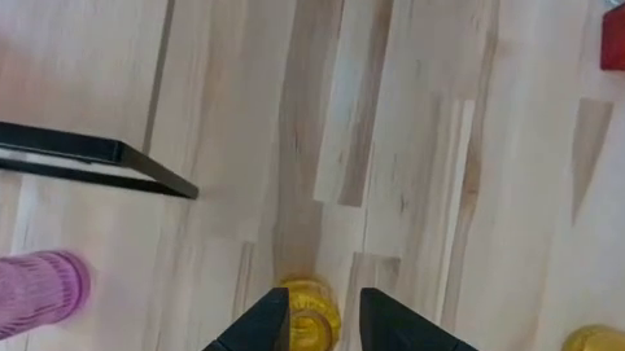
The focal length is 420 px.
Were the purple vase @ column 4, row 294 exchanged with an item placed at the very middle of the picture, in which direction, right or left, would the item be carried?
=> left
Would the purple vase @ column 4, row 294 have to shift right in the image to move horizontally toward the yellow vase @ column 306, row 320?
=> yes
